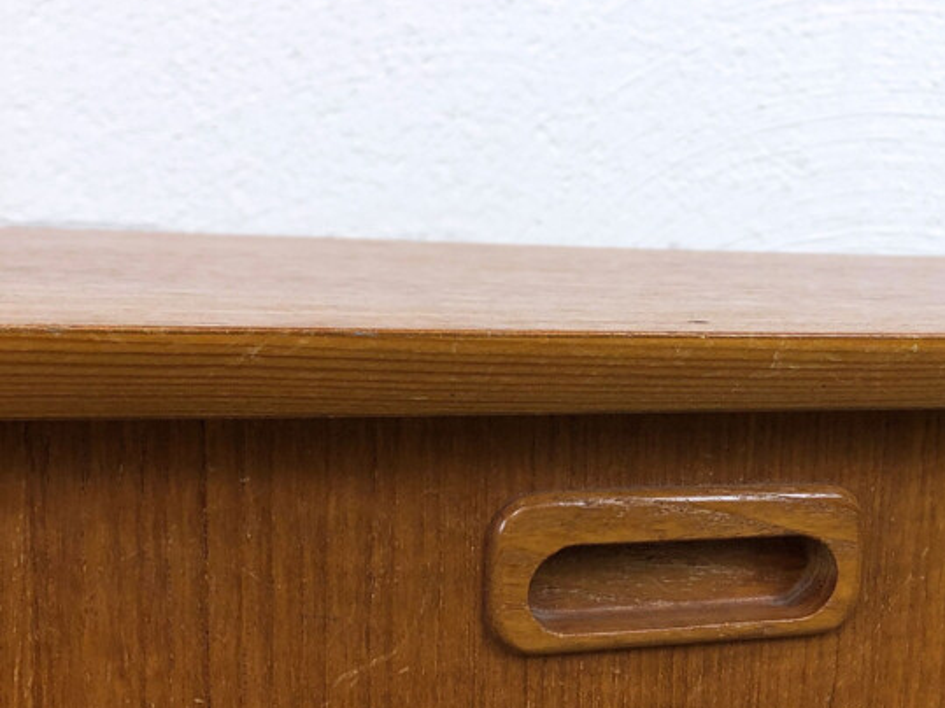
1. What's the distance to the handle cutout from the camera position, in millimeters? Roughly is fine. Just the number.
700
2. Give me a length estimate for the handle cutout. Measure in millimeters. Roughly is fine. Just the number.
100
